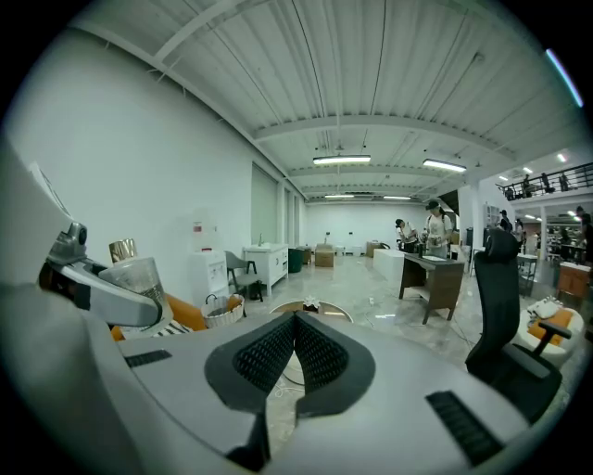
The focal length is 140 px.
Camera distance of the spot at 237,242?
Estimated at 2.14 meters.

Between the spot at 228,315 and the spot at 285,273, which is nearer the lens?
It looks like the spot at 228,315 is nearer.

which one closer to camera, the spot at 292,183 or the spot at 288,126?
The spot at 288,126 is the nearer one.

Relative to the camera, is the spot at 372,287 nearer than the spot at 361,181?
Yes

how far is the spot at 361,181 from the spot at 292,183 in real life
Straight line: 2.51 meters.

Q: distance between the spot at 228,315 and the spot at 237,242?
About 1.34 meters.

